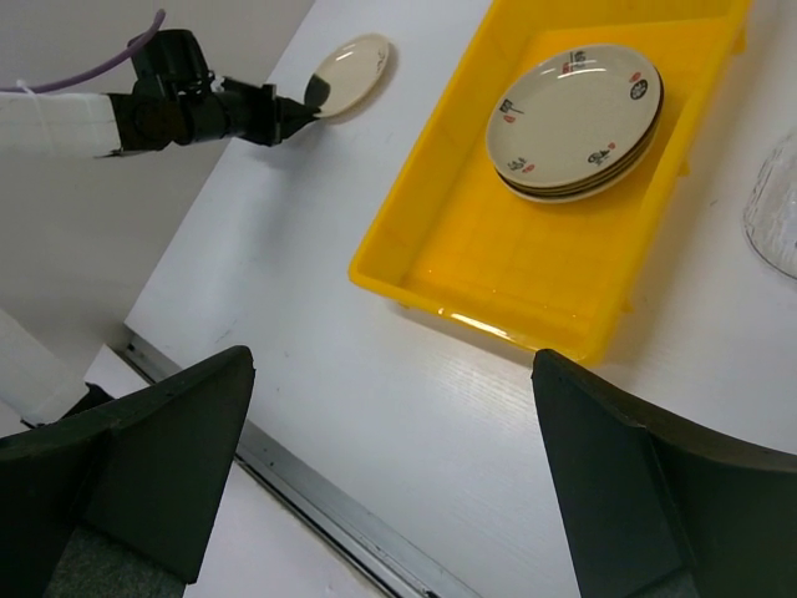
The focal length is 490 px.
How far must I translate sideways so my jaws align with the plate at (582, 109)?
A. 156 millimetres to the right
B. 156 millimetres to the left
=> A.
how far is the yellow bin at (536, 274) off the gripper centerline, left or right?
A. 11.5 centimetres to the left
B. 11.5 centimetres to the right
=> B.
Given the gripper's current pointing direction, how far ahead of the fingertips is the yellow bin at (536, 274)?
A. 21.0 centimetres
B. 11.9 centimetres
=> A.
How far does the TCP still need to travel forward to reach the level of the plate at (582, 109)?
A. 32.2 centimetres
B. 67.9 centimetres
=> A.
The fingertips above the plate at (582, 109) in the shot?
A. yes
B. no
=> B.
